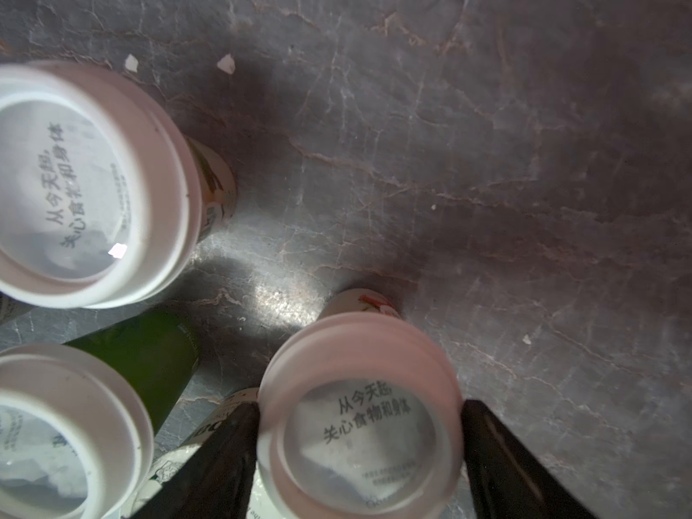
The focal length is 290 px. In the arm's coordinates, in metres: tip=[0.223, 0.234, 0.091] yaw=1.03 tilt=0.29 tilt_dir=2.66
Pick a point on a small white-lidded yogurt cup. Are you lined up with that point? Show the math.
Small white-lidded yogurt cup: at (86, 199)
Going straight down, the gripper lands at: (361, 320)
Gap right in the image: about -0.092 m
Gap up in the image: about 0.066 m
Image right, in the arm's axes = (cos(yaw), sin(yaw)) = (cos(1.03), sin(1.03)) = (0.515, 0.857)
Image up, in the arm's axes = (-sin(yaw), cos(yaw)) = (-0.857, 0.515)
Move = gap right * image right + gap up * image up = -0.092 * (0.515, 0.857) + 0.066 * (-0.857, 0.515) = (-0.104, -0.045) m
New position = tip + move = (0.223, 0.234) + (-0.104, -0.045) = (0.119, 0.189) m
Length of the move = sqrt((-0.104)^2 + (-0.045)^2) = 0.113 m
Lined up (within 0.02 m)? 0.113 >= 0.02, so no
